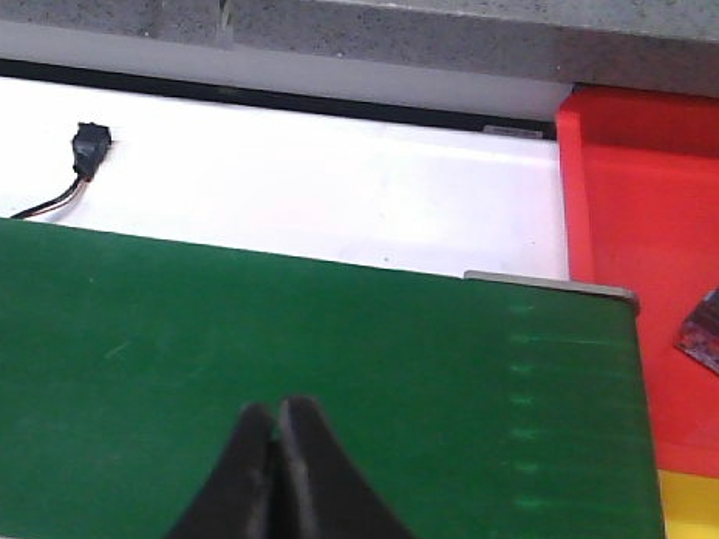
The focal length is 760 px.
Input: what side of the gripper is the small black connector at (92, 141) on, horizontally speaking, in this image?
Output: left
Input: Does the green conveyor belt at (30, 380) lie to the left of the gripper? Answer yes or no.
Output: yes
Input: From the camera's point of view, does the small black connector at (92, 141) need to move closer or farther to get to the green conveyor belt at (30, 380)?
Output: closer
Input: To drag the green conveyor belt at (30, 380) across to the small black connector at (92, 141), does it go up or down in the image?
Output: up
